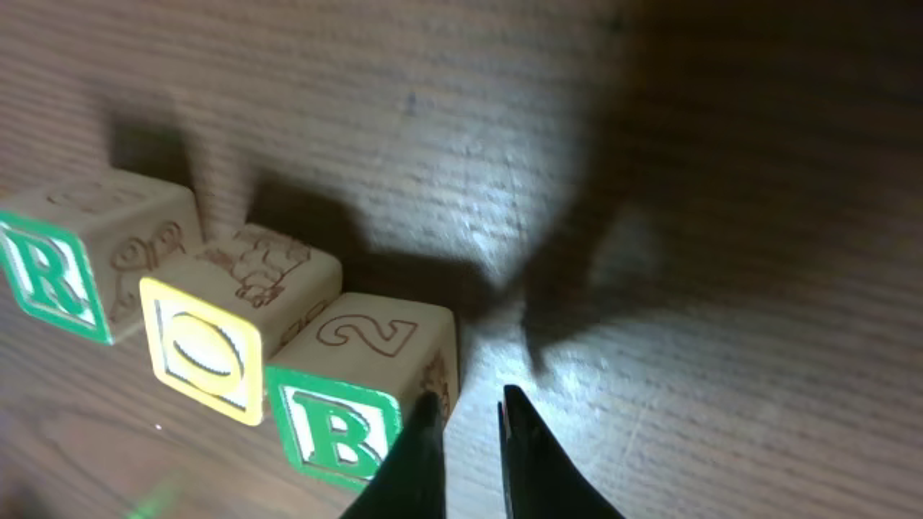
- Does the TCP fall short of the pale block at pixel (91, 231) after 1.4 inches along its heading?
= No
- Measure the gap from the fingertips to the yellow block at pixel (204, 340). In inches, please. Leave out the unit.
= 2.1
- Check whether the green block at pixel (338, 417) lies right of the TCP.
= No
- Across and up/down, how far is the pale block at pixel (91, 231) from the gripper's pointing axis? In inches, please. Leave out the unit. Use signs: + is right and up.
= (-3.0, 1.4)
